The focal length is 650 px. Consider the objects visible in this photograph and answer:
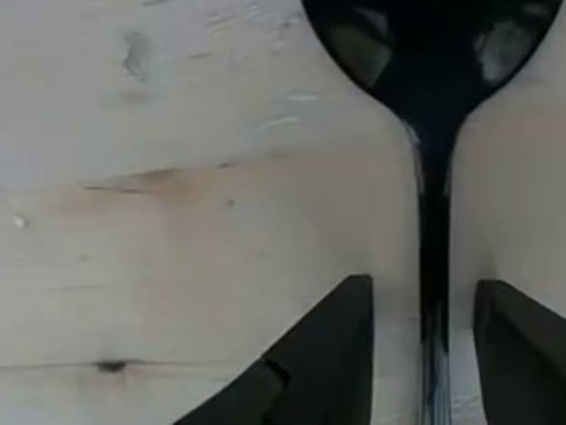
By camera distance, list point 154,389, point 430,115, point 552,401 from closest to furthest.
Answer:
point 552,401, point 430,115, point 154,389

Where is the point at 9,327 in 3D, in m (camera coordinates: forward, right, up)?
(0.122, -0.047, -0.020)

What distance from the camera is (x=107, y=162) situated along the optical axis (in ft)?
0.36

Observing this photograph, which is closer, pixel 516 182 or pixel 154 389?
pixel 516 182

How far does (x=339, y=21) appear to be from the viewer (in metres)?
0.10

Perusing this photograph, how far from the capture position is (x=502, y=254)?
10.3 cm

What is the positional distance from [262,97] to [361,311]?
1.46 inches

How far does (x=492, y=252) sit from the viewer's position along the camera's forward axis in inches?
4.05

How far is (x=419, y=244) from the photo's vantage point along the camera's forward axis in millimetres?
105

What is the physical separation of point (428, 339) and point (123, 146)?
0.06 metres

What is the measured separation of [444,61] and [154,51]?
45 mm

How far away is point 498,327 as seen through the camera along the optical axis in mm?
85

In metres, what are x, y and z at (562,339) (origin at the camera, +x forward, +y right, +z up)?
(0.076, 0.034, -0.015)

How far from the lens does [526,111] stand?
0.10m

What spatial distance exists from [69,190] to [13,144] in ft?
0.04

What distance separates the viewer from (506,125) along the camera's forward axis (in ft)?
0.32

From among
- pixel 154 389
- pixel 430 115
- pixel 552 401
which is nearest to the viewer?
pixel 552 401

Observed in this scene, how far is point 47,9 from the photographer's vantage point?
0.347 ft

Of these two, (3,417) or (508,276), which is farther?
(3,417)

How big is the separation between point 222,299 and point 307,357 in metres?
0.04

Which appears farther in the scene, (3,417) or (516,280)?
(3,417)

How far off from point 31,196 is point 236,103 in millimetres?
39

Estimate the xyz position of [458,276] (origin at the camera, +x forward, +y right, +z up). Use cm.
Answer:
(10.5, 2.9, -1.1)
